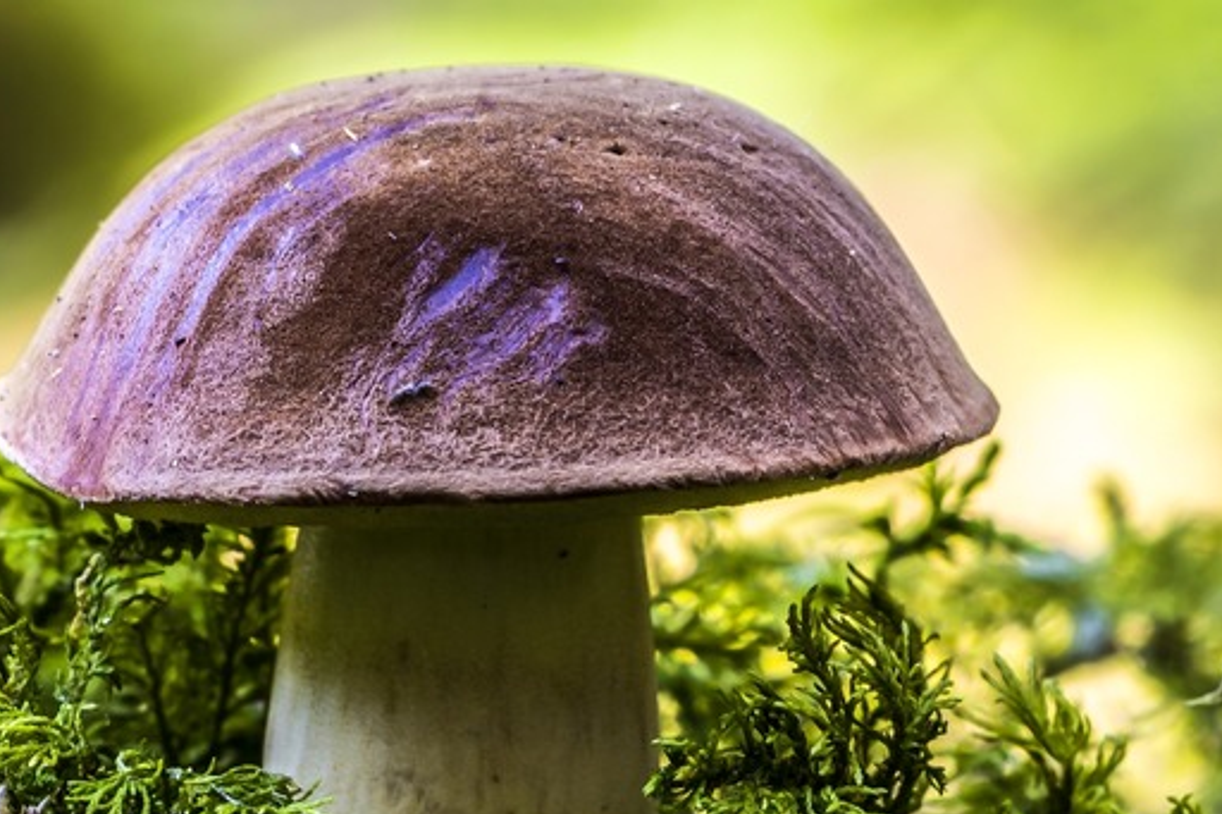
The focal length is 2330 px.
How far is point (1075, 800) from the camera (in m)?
0.230
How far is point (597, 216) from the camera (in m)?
0.188
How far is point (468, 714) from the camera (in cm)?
20.9
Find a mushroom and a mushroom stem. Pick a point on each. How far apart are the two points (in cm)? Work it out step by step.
Mushroom: at (480, 426), depth ≈ 17.8 cm
Mushroom stem: at (476, 714), depth ≈ 20.9 cm
Gap across the image ≈ 2.5 cm
Depth gap = 20.9 - 17.8 = 3.1 cm
Total distance = sqrt(gap across the image^2 + depth gap^2) = sqrt(2.5^2 + 3.1^2) = 4.0 cm
